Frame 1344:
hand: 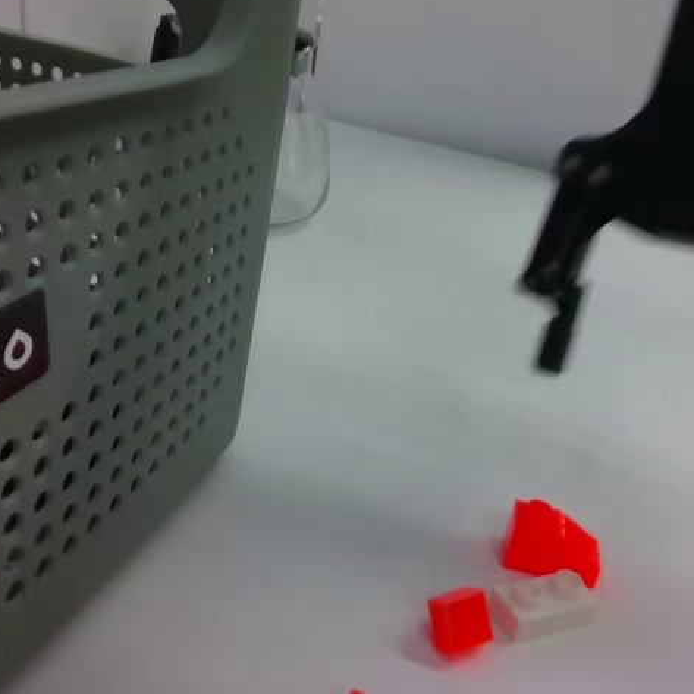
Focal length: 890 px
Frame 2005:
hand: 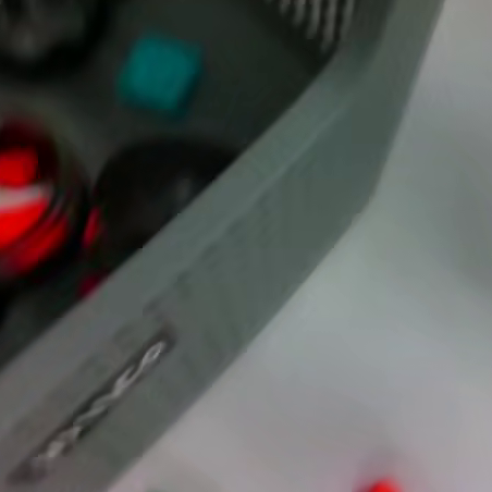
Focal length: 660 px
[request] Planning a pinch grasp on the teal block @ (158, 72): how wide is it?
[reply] 4.0 cm
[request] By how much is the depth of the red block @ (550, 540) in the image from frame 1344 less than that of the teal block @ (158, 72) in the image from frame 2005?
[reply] 5.0 cm
